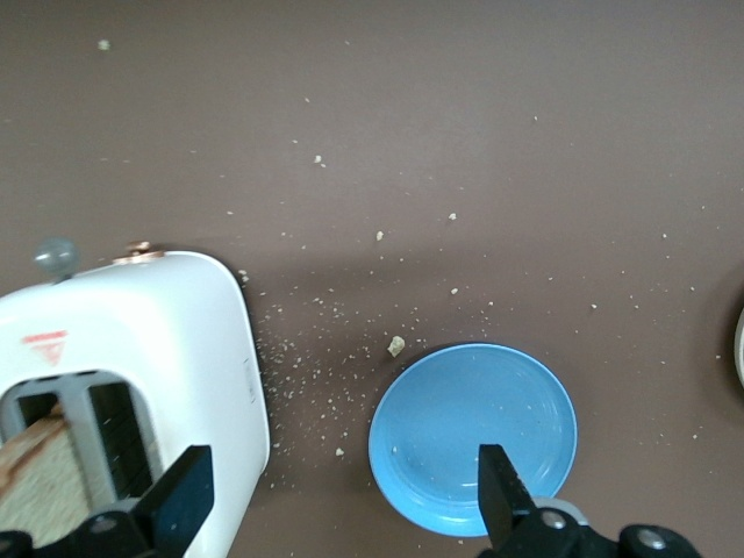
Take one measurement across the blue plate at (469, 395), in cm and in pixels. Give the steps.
Real span ≈ 19.7 cm
Edge pixels: (380, 488), (560, 385)
Span in the image = √((560 - 380)² + (488 - 385)²) = 207 px
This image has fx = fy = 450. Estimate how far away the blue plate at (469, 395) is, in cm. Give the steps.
Distance = focal length · real span / span in the image = 450 · 19.7 / 207 = 42.8 cm
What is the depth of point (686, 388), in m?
0.45
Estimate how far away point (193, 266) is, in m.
0.35
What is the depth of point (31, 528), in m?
0.23
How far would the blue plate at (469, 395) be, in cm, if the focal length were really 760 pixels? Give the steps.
Distance = focal length · real span / span in the image = 760 · 19.7 / 207 = 72.3 cm
